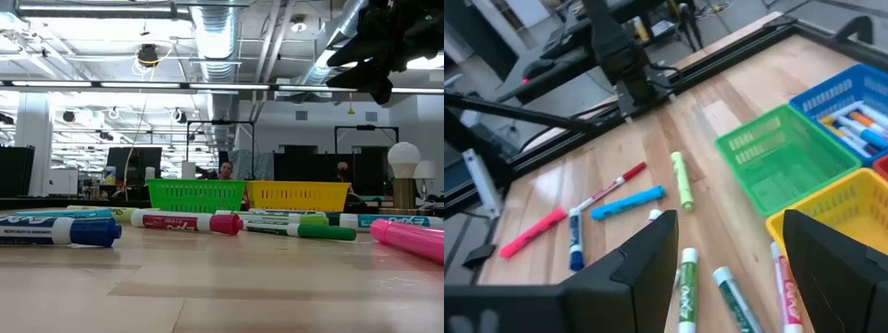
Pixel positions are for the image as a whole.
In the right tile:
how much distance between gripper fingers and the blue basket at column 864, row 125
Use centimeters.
34.5cm

